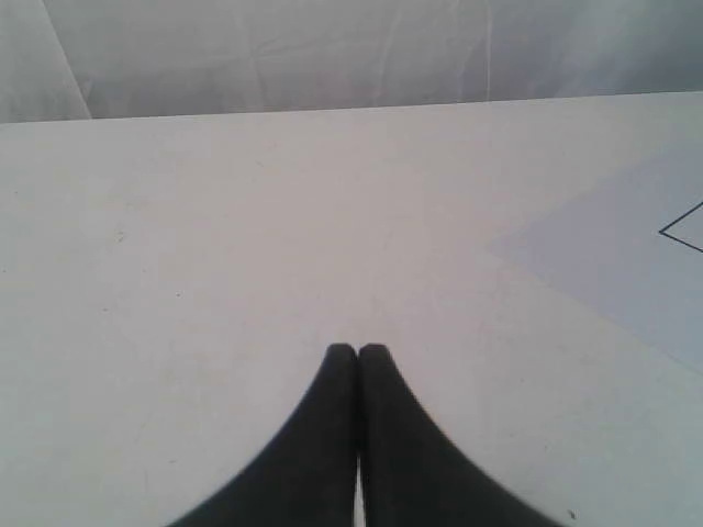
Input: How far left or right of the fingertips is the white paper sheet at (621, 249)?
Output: right: 20.8 cm
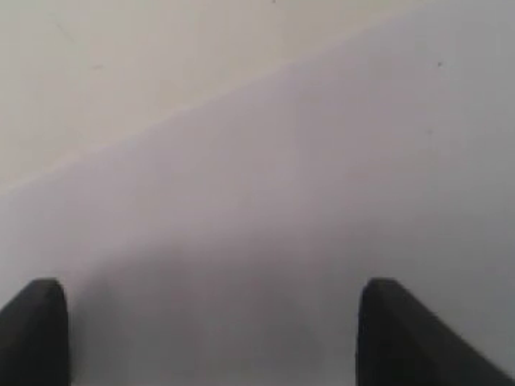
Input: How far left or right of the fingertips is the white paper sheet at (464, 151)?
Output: right: 4.9 cm
